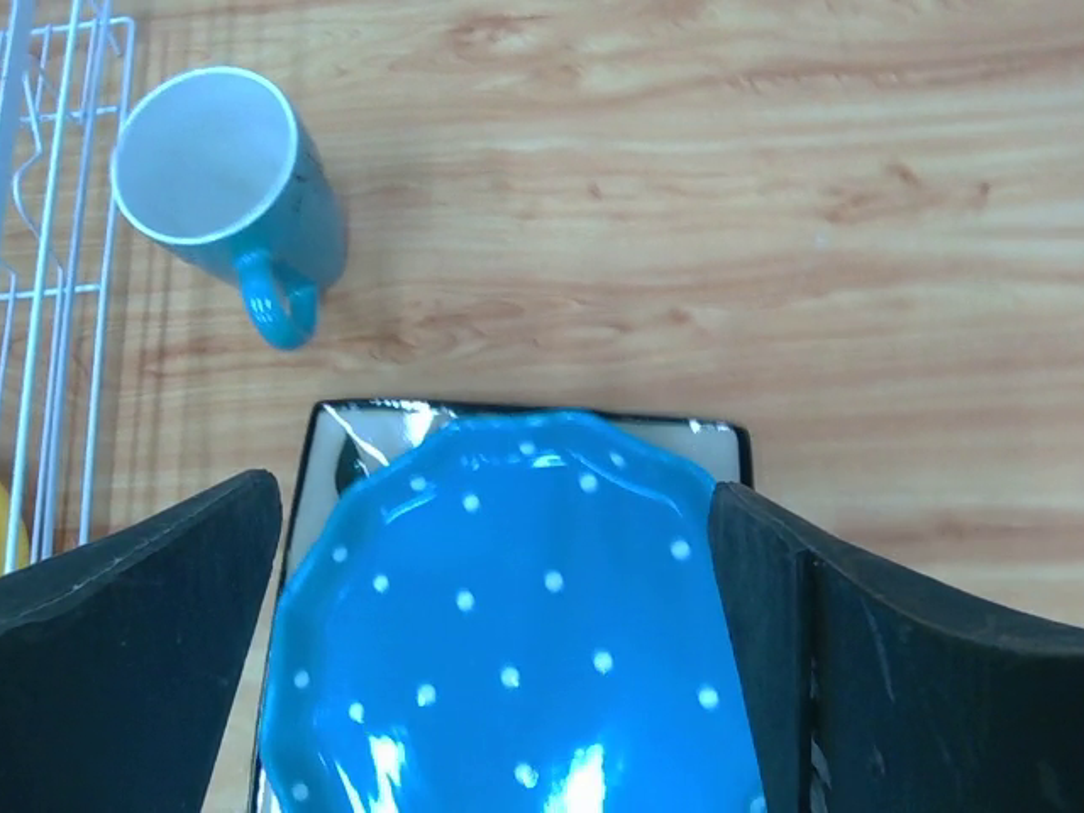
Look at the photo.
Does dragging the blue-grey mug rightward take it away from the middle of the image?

No

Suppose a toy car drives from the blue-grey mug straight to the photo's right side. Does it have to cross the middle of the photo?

Yes

